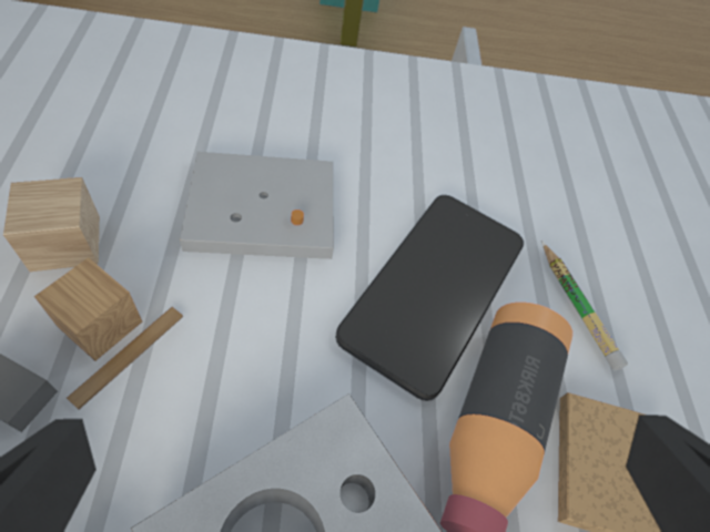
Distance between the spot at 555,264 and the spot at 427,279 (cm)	9.6
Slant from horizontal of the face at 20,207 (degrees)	0
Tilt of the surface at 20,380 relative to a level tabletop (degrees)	0
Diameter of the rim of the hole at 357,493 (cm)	1.7
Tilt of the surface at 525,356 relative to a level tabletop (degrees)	13
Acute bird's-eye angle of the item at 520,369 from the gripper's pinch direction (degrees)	65
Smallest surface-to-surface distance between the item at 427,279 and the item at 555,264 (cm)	1.4
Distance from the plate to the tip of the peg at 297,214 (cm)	0.7
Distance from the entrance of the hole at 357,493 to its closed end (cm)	2.1
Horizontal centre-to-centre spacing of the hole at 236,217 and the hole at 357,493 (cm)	19.1
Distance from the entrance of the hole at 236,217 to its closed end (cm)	0.5
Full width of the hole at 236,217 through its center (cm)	0.8
